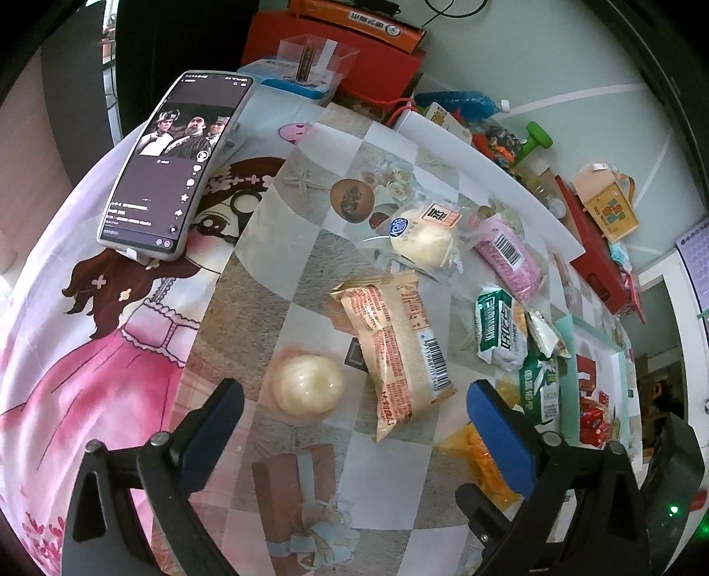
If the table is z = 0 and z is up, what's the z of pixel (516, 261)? 30 millimeters
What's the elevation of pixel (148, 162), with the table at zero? 29 millimeters
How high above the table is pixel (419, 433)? 0 millimeters
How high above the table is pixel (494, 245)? 25 millimeters
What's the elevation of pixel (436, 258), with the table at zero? 35 millimeters
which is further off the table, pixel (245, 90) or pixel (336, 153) pixel (245, 90)
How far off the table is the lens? 163 millimeters
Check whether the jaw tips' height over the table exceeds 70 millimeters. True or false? false
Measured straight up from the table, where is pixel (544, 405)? 25 millimeters
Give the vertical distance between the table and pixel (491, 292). 20 millimeters
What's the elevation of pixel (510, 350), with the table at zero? 26 millimeters
